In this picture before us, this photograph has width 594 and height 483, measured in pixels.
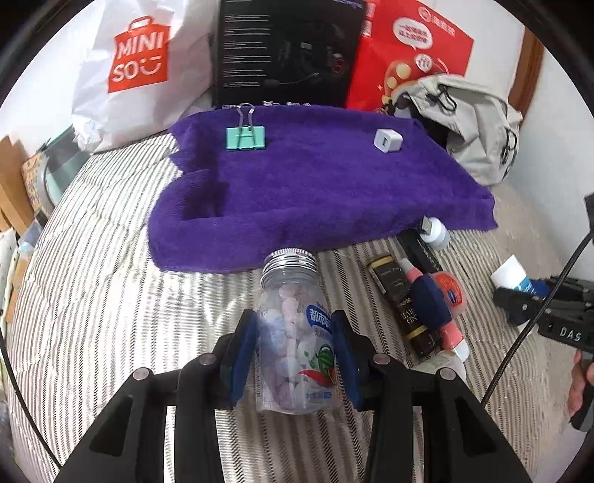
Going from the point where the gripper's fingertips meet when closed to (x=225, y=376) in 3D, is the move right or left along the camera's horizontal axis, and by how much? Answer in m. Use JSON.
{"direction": "left", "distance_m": 0.023}

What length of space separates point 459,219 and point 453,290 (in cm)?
11.3

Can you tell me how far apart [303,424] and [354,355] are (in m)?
0.06

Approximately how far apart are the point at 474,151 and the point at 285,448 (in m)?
0.44

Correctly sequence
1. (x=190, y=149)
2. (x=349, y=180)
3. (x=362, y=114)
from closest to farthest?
(x=190, y=149) → (x=349, y=180) → (x=362, y=114)

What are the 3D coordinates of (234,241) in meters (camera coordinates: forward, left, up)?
(0.129, 0.034, 0.009)

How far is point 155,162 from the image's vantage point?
222mm

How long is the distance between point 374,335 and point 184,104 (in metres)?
0.35

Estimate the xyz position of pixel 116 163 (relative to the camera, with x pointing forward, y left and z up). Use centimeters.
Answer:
(22.0, 24.0, 12.8)

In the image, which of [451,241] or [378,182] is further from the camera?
[378,182]

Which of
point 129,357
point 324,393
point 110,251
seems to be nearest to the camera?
point 324,393

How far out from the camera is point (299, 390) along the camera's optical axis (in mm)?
78

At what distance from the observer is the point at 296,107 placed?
256 mm

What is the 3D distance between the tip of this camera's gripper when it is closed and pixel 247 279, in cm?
4.1

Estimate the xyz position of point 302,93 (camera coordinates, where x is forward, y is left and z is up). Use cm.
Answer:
(29.2, -1.3, 25.8)

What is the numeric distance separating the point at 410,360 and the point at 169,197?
0.619 ft

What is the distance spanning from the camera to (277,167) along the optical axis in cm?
21.5

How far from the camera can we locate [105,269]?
0.449 ft

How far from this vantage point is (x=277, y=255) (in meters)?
0.12

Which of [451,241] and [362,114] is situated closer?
[451,241]

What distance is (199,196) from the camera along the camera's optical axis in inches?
5.72

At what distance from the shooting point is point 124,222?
16.6 centimetres

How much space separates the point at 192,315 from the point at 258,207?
0.324 feet

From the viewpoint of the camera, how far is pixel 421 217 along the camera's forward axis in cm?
16.6

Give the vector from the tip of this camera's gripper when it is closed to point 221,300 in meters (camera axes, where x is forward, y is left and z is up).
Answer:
(0.006, 0.045, 0.008)

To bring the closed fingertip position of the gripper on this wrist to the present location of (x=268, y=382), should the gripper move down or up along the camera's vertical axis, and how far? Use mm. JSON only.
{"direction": "down", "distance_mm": 17}

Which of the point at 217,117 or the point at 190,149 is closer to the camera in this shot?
the point at 190,149
